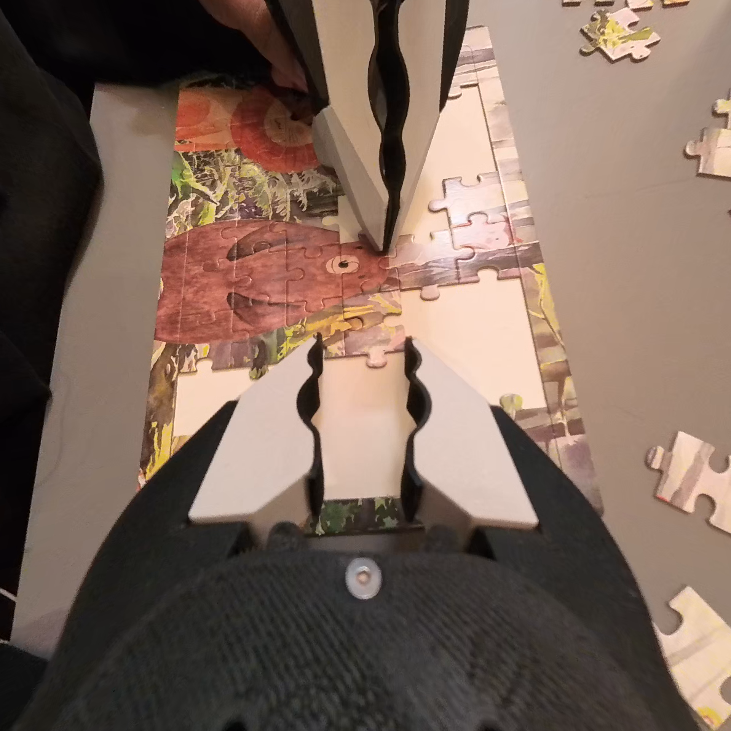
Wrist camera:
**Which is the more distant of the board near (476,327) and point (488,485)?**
The board near (476,327).

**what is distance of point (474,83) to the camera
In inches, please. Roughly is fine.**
About 8 inches.

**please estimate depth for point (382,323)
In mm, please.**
About 162 millimetres.

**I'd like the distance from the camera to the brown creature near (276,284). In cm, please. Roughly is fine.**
About 17 centimetres.

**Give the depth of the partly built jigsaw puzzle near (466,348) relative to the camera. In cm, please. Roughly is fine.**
About 15 centimetres.

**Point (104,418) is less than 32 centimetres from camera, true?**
Yes.

